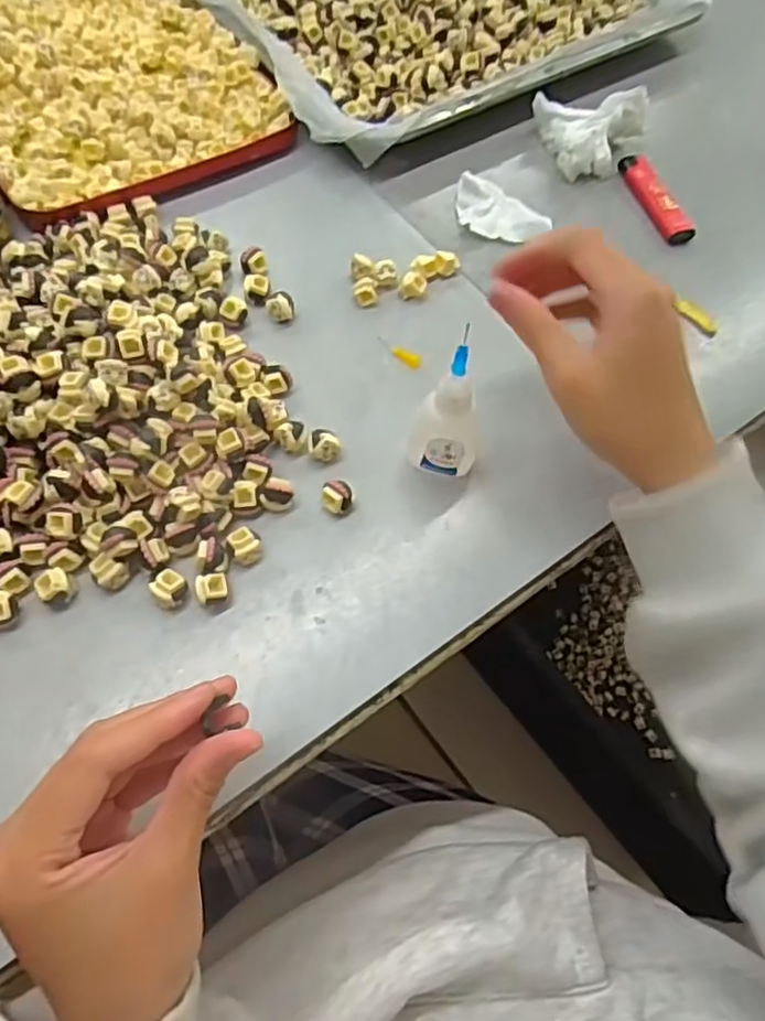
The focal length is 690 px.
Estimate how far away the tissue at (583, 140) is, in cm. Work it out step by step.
Edge pixels: (532, 112), (647, 112)
Actual size: about 8.2 cm
Size in the image = 647 - 532 = 115 px
Distance = focal length * actual size / size in the image = 690 * 8.2 / 115 = 49.2 cm
